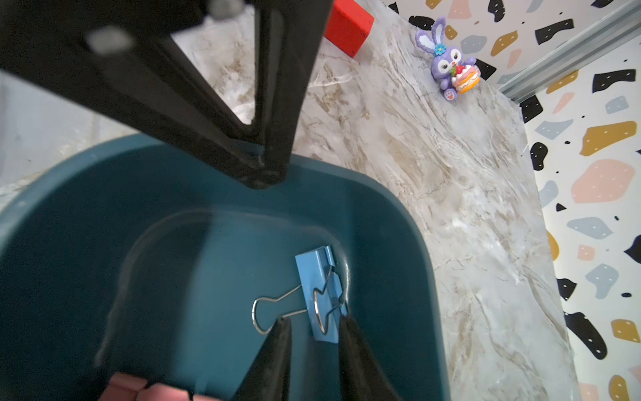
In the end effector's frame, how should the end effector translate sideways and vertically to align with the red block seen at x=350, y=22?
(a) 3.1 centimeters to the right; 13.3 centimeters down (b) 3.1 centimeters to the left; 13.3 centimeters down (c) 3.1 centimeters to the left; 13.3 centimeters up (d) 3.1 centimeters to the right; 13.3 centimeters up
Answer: (d) 3.1 centimeters to the right; 13.3 centimeters up
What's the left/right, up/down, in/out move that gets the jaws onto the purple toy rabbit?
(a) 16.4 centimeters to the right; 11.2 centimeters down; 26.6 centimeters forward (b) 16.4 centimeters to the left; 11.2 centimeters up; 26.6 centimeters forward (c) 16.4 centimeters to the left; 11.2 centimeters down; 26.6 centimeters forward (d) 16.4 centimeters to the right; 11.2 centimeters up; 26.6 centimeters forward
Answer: (d) 16.4 centimeters to the right; 11.2 centimeters up; 26.6 centimeters forward
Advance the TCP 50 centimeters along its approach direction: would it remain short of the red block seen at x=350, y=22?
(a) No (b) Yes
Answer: (a) No
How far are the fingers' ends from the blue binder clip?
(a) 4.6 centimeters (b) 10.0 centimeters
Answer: (a) 4.6 centimeters
